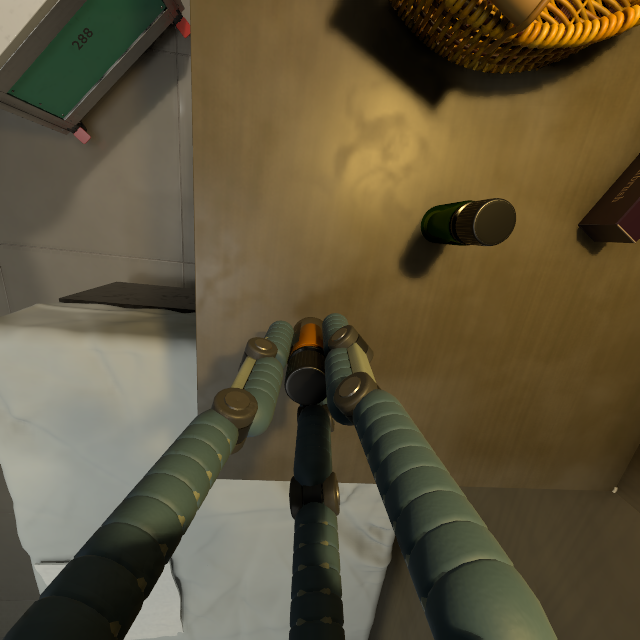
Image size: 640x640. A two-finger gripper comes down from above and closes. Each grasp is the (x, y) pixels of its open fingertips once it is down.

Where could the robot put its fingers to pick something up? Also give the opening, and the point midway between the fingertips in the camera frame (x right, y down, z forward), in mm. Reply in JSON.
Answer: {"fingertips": [[455, 262], [464, 180]], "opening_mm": 45, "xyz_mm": [81, -56, 166]}

